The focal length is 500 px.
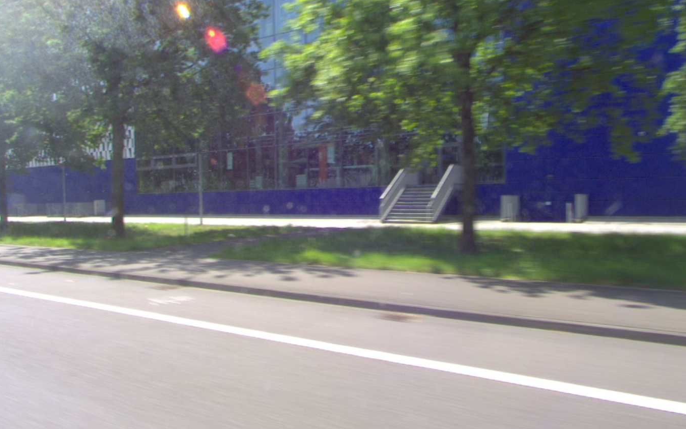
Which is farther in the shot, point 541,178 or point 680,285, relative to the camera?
point 541,178

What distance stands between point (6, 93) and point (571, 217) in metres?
27.8

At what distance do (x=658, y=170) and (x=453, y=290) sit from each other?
19.5m

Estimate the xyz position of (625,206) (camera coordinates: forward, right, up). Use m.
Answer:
(23.62, 13.30, 0.36)

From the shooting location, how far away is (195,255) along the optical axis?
1356cm

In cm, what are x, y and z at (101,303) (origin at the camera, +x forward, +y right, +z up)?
(793, -384, -136)

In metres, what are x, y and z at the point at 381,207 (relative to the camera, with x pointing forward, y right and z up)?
(24.87, 1.92, 0.33)

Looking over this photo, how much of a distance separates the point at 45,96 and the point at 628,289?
24500mm

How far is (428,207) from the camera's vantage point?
25.3 meters

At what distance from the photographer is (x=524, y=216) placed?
85.5ft

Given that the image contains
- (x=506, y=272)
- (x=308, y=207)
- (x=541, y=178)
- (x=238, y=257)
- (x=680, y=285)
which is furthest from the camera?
(x=308, y=207)

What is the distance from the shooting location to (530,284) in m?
8.50

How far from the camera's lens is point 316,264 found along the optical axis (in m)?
11.5

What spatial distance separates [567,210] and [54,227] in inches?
1121

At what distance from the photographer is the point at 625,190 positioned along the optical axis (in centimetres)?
2360

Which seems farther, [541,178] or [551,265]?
[541,178]

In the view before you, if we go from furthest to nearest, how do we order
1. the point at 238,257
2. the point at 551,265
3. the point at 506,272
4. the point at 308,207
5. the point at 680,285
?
the point at 308,207 → the point at 238,257 → the point at 551,265 → the point at 506,272 → the point at 680,285

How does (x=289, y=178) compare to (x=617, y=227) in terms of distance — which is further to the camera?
(x=289, y=178)

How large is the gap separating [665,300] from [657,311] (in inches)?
26.6

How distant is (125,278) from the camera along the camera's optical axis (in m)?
10.8

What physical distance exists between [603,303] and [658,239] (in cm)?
1006

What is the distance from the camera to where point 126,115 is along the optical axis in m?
22.1

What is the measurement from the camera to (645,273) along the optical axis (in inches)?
344
